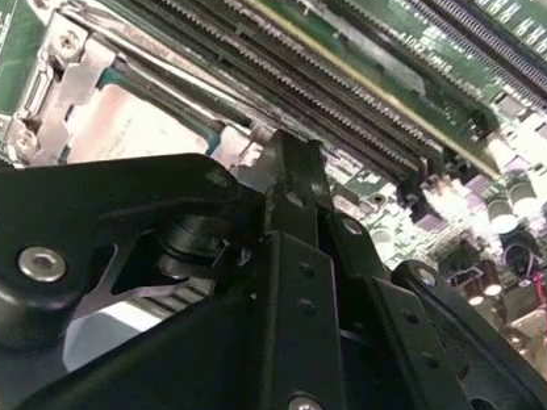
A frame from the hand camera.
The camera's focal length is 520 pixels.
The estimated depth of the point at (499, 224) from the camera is 0.176 m.
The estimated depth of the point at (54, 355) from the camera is 0.074 m.
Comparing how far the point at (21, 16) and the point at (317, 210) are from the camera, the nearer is the point at (317, 210).
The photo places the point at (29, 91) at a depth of 0.169 m.
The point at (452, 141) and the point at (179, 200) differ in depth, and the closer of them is the point at (179, 200).
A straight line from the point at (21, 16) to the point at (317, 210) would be 0.112 m long.
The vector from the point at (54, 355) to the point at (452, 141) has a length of 0.101 m.
